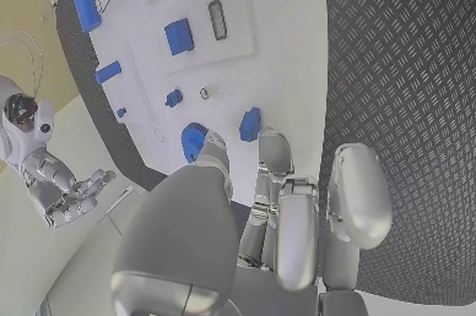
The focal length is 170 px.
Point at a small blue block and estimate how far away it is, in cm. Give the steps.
Position in the image: (178, 33)
Edge pixels: (175, 22), (183, 50)
Size in the image = √((183 - 175)² + (50 - 22)²) = 29 px
Actual size ≈ 2.1 cm
Depth = focal length × actual size / size in the image = 170 × 2.1 / 29 = 12.3 cm
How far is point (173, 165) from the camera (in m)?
0.296
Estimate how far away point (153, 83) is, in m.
0.197
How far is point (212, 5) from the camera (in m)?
0.100
